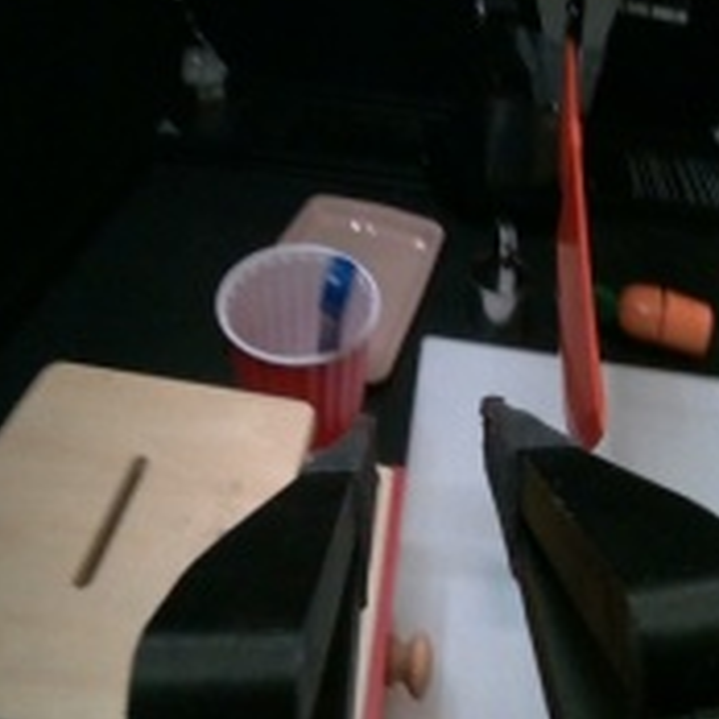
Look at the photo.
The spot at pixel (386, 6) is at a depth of 0.967 meters.
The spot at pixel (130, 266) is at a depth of 0.684 meters.
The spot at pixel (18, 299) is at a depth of 0.614 meters.
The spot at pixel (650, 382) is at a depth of 0.558 meters.
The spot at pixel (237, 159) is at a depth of 0.836 meters.
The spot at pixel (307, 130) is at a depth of 0.912 meters.
